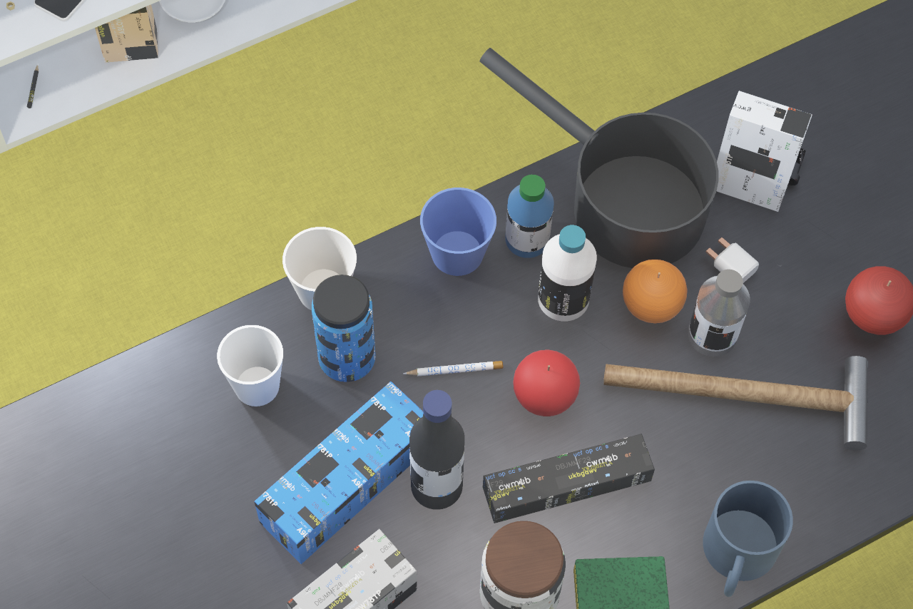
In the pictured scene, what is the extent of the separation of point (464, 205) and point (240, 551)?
49.8 centimetres

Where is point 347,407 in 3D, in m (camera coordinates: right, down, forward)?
(-0.129, 0.122, 2.030)

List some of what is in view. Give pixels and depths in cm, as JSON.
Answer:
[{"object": "bottle", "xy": [436, 453], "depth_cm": 183.9}]

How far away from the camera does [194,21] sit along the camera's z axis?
3.196 metres

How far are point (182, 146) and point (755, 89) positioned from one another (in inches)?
49.10

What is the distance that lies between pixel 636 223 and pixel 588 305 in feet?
0.426

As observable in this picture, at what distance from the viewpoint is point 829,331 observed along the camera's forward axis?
2.084m

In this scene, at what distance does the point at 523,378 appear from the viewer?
1.983m

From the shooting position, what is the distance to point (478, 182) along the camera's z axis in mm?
3096

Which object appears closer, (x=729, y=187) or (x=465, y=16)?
(x=729, y=187)

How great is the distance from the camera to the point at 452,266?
6.827 feet

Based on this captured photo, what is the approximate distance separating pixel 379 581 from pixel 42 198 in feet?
4.792

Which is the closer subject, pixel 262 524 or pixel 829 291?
pixel 262 524

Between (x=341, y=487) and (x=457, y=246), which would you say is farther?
(x=457, y=246)

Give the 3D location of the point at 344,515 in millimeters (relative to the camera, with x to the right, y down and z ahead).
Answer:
(-126, 237, 1936)

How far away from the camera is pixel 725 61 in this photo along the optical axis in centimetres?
322.4

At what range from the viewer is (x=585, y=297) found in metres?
2.051

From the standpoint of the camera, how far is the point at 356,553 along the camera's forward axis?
187.2cm
